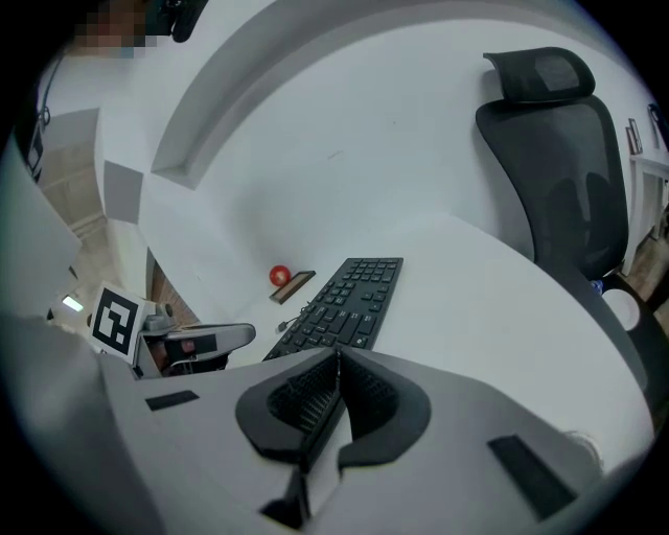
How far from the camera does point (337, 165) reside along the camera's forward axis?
40.3cm

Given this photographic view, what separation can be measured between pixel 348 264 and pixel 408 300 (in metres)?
0.149

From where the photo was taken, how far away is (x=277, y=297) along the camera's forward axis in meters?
0.484

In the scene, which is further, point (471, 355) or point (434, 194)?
point (434, 194)

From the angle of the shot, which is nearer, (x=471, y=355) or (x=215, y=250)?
(x=471, y=355)

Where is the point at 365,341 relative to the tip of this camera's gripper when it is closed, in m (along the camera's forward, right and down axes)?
(0.057, 0.039, 0.029)

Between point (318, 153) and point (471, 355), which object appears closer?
point (471, 355)

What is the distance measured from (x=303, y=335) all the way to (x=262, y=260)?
513 millimetres

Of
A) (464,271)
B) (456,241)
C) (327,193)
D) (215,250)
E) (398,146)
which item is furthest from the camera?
(215,250)

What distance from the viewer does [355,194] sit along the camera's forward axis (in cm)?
43.2

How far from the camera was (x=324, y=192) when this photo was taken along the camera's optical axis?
1.472ft

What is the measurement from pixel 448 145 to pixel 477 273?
0.366 meters

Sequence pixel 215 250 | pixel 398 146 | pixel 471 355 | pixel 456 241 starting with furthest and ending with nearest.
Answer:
1. pixel 215 250
2. pixel 398 146
3. pixel 456 241
4. pixel 471 355

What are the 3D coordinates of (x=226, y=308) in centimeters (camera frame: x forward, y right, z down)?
(56.5, -45.4, 17.3)

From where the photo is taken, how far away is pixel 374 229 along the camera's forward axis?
467 millimetres

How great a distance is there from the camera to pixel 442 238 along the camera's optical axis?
306mm

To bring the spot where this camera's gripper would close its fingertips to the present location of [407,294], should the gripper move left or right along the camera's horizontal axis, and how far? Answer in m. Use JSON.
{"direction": "right", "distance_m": 0.115}

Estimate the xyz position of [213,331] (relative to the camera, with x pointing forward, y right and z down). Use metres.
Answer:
(0.136, -0.130, 0.069)

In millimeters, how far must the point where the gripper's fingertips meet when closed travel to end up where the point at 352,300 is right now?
133

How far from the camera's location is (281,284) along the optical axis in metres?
0.573

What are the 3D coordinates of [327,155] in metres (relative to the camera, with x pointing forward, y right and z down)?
(0.394, -0.024, -0.317)

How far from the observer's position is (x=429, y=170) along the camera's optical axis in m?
0.351

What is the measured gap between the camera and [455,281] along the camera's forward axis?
0.194 meters

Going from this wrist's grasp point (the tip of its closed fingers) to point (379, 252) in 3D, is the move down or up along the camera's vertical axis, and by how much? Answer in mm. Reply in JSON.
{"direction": "up", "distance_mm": 92}

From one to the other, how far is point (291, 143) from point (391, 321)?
0.527 meters

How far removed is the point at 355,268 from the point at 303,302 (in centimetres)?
17.0

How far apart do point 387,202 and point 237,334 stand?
17.84 inches
